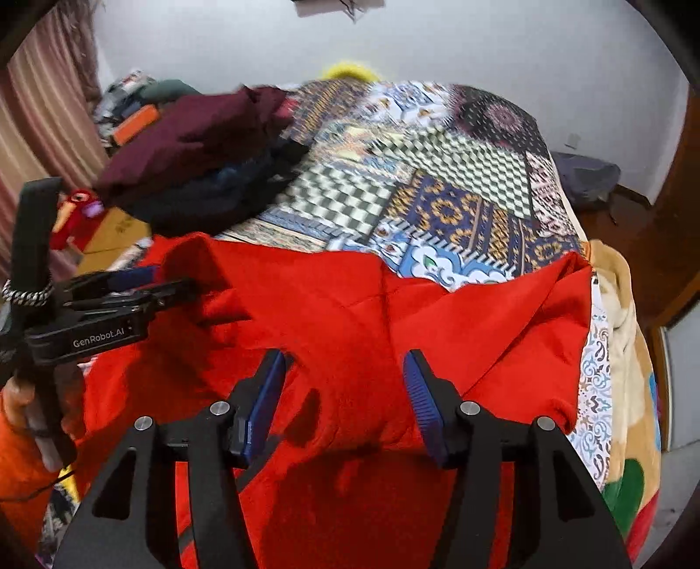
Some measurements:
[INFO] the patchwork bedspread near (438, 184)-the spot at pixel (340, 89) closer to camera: the patchwork bedspread near (438, 184)
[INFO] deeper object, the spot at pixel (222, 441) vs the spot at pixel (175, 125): the spot at pixel (175, 125)
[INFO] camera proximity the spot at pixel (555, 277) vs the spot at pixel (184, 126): the spot at pixel (555, 277)
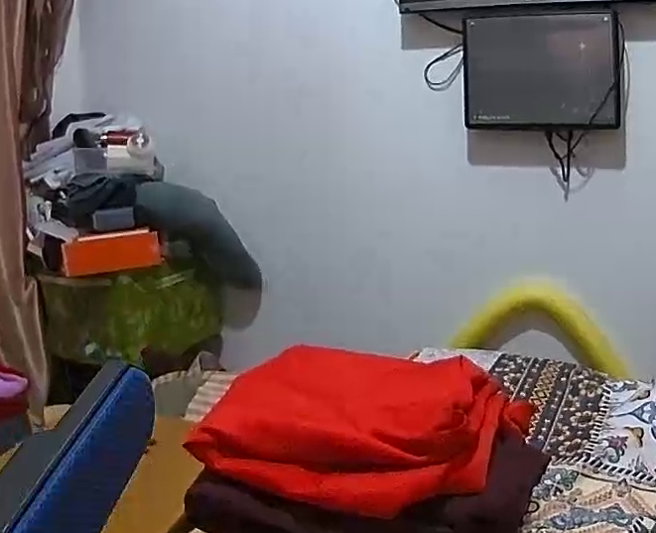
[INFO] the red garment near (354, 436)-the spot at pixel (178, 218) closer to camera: the red garment near (354, 436)
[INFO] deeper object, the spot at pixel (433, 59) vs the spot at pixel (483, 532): the spot at pixel (433, 59)
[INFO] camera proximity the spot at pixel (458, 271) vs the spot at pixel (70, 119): the spot at pixel (458, 271)
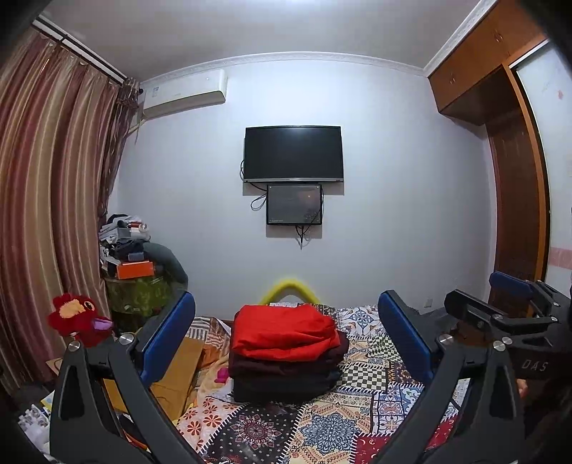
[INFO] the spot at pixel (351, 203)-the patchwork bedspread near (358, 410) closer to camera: the patchwork bedspread near (358, 410)
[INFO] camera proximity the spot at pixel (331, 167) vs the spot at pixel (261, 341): the spot at pixel (261, 341)
